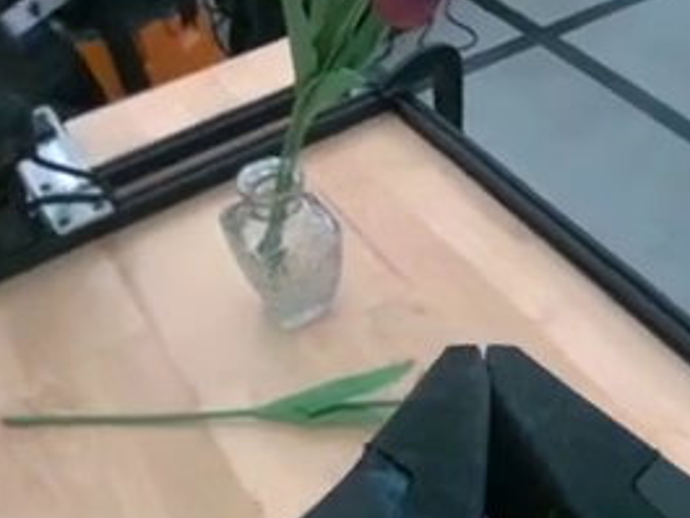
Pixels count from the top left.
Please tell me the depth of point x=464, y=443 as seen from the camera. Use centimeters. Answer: approx. 7.5 centimeters
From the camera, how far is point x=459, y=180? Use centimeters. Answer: approx. 74.5 centimeters
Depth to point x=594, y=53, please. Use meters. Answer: approx. 2.388 meters
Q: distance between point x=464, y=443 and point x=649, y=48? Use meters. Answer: approx. 2.552 meters
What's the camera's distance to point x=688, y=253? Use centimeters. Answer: approx. 179.8 centimeters
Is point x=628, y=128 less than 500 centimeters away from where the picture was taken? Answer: yes
